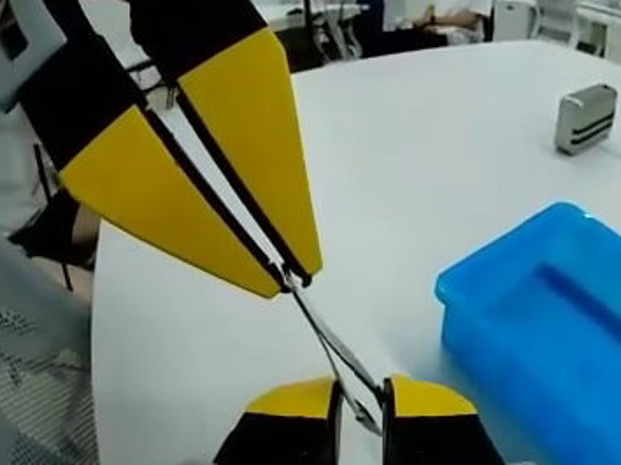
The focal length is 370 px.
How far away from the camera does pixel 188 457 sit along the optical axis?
17.3 centimetres

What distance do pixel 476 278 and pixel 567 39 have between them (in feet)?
8.69

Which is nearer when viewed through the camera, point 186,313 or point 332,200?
point 186,313

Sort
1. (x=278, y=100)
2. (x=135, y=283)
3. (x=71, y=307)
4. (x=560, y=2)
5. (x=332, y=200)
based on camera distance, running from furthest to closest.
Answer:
1. (x=560, y=2)
2. (x=332, y=200)
3. (x=135, y=283)
4. (x=71, y=307)
5. (x=278, y=100)

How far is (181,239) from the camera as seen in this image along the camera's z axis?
68mm

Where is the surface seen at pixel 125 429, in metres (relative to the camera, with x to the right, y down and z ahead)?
(-0.118, 0.123, 0.187)

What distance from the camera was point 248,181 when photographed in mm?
70

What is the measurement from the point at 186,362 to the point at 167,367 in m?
0.01

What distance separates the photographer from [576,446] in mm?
115

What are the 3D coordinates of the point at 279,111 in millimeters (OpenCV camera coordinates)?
(-6, -22, 67)

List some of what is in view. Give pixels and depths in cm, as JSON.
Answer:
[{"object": "white table", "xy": [497, 153], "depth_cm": 36.5}, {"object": "blue container", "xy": [528, 404], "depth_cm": 14.1}]

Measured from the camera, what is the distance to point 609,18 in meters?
1.53

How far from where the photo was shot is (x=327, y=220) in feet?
1.05

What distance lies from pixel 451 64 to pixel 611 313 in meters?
0.62

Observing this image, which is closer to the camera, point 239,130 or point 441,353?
point 239,130

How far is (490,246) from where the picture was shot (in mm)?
193

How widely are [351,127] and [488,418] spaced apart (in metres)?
0.38

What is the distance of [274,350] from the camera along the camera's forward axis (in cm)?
22.6
